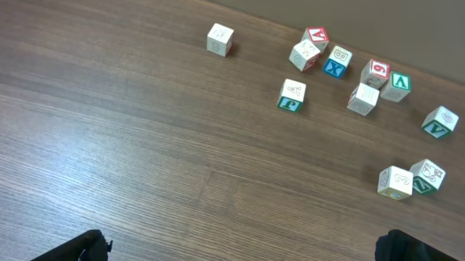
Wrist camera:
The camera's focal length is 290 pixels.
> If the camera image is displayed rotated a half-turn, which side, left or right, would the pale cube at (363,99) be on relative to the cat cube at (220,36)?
Left
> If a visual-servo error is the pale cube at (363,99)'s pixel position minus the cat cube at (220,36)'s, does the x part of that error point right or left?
Right
